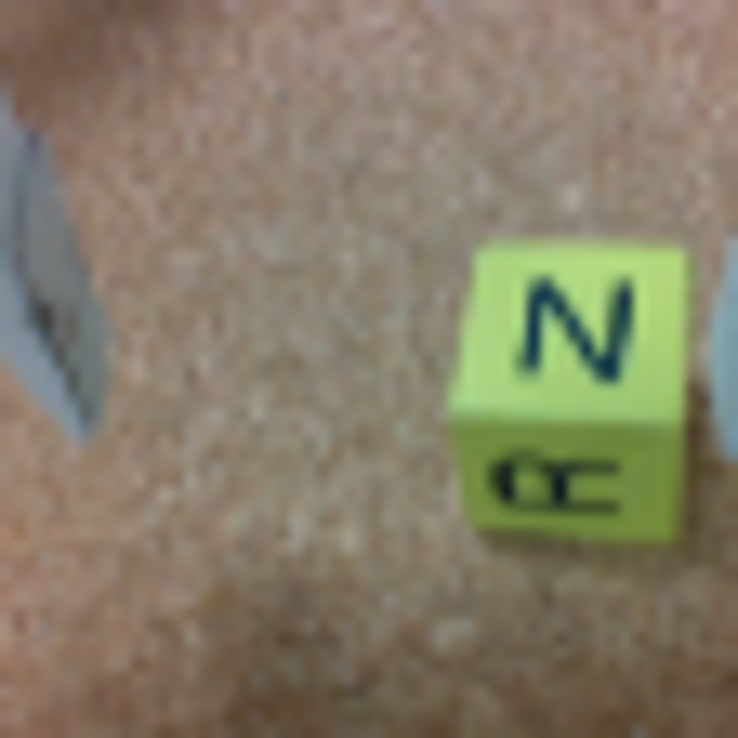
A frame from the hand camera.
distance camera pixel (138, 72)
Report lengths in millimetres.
Around 305 mm.

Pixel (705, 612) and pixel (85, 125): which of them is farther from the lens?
It would be pixel (85, 125).

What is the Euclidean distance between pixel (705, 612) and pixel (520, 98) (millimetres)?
Roughly 121 mm.

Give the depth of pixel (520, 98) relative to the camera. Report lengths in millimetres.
Approximately 281 mm.

